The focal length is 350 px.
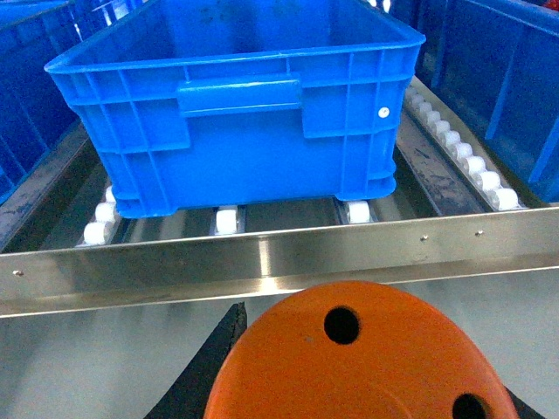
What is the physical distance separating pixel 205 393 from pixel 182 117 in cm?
28.6

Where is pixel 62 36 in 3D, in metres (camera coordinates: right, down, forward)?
(-0.375, -0.301, 0.580)

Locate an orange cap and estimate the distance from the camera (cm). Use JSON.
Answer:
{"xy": [349, 358], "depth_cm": 6.7}

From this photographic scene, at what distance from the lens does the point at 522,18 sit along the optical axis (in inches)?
15.19

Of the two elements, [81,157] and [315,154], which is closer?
[315,154]

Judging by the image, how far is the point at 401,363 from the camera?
6.5 cm

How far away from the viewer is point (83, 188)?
479 mm

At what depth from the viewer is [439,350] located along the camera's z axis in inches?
2.62

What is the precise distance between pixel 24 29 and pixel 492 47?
0.63m

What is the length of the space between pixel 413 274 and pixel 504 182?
0.18 m

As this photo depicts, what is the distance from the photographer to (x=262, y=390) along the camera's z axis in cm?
6.5

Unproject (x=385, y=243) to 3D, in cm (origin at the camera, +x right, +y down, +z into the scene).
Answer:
(9.8, 2.8, 34.6)

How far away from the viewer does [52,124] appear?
0.53 m

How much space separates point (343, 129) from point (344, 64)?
0.200ft

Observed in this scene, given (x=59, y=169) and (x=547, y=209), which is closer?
(x=547, y=209)

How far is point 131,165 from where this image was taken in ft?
1.14

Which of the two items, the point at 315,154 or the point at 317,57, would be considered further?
the point at 315,154

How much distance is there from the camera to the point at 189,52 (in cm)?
66.7

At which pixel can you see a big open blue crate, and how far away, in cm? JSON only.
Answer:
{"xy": [237, 114], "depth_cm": 31.8}
